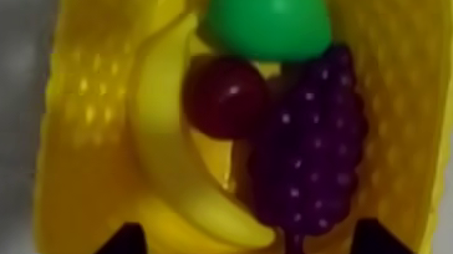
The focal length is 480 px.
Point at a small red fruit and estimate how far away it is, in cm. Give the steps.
Position in the image: (225, 97)
Opposite edges: (189, 74), (258, 119)
Size in pixels = sqrt((258 - 189)^2 + (119 - 74)^2) = 82 px
Real size: about 5.1 cm
Depth = focal length * real size / size in pixels = 480 * 5.1 / 82 = 29.9 cm
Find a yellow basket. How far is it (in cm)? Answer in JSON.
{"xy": [101, 5], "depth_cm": 25.4}
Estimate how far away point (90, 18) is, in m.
0.243
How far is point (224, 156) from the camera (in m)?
0.314
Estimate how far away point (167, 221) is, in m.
0.302
